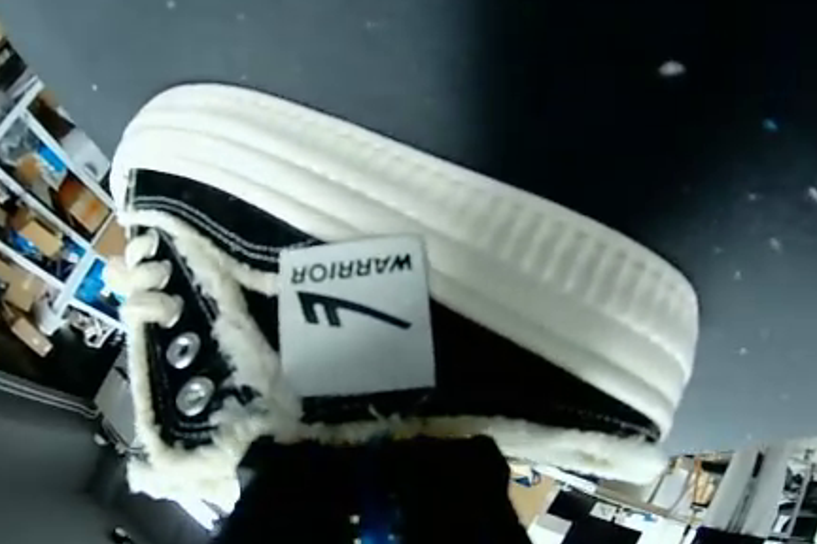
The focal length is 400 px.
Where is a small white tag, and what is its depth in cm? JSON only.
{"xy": [356, 337], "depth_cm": 8.9}
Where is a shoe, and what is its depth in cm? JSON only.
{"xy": [562, 327], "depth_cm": 8.0}
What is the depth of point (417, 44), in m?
0.072
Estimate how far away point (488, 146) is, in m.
0.087
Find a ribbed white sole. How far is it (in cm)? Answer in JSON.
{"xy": [538, 272], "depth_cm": 8.5}
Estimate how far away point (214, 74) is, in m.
0.121
